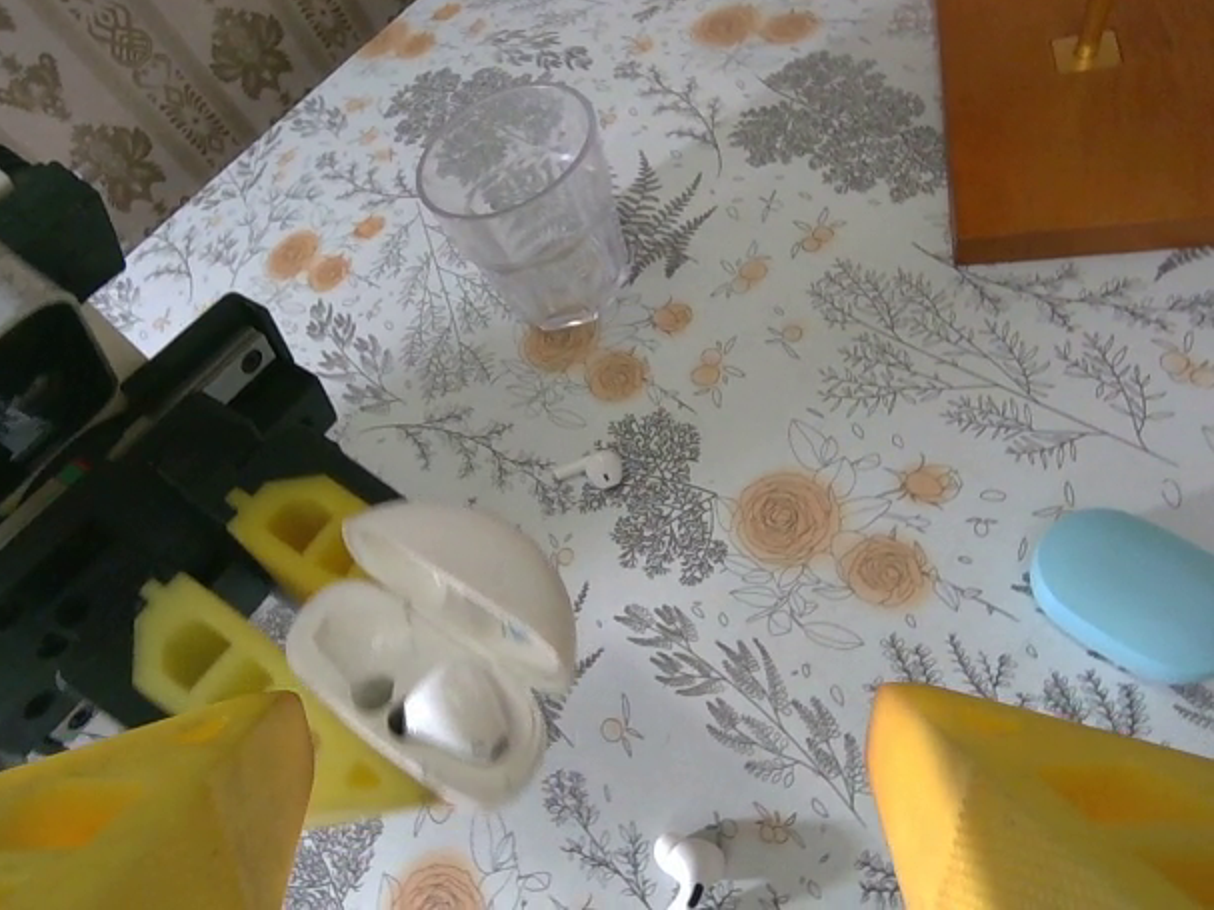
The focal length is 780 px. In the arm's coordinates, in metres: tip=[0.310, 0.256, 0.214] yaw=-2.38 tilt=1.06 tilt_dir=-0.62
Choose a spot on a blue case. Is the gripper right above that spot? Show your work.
Blue case: pixel (1127, 589)
Spot straight below the gripper: (778, 863)
Offset right in the image ≈ 0.117 m
Offset up in the image ≈ 0.065 m
Image right, in the arm's axes = (cos(yaw), sin(yaw)) = (cos(-2.38), sin(-2.38)) = (-0.724, -0.690)
Image up, in the arm's axes = (-sin(yaw), cos(yaw)) = (0.690, -0.724)
Move = offset right * image right + offset up * image up = 0.117 * (-0.724, -0.690) + 0.065 * (0.690, -0.724) = (-0.040, -0.128) m
Target = tip + move = (0.310, 0.256) + (-0.040, -0.128) = (0.270, 0.128) m
Length of the move = sqrt((-0.040)^2 + (-0.128)^2) = 0.134 m
Lined up (within 0.02 m)? 0.134 >= 0.02, so no
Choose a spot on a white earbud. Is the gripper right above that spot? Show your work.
White earbud: pixel (603, 465)
Spot straight below the gripper: (778, 863)
Offset right in the image ≈ -0.050 m
Offset up in the image ≈ 0.152 m
Image right, in the arm's axes = (cos(yaw), sin(yaw)) = (cos(-2.38), sin(-2.38)) = (-0.724, -0.690)
Image up, in the arm's axes = (-sin(yaw), cos(yaw)) = (0.690, -0.724)
Move = offset right * image right + offset up * image up = -0.050 * (-0.724, -0.690) + 0.152 * (0.690, -0.724) = (0.141, -0.076) m
Target = tip + move = (0.310, 0.256) + (0.141, -0.076) = (0.451, 0.180) m
Length of the move = sqrt(0.141^2 + (-0.076)^2) = 0.160 m
Lined up (within 0.02 m)? 0.160 >= 0.02, so no
